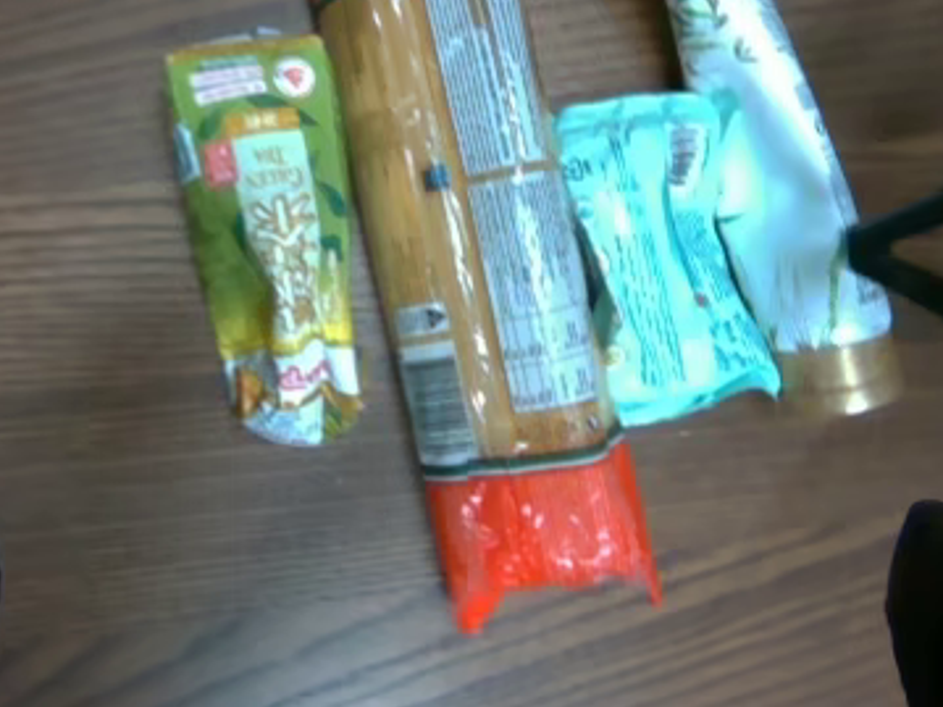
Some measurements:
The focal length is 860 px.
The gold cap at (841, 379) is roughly 25 mm across.
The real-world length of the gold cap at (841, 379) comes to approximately 43 mm.
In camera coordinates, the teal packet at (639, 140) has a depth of 328 mm.
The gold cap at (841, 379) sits 321 mm from the camera.
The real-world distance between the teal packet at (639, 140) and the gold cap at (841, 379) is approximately 118 mm.
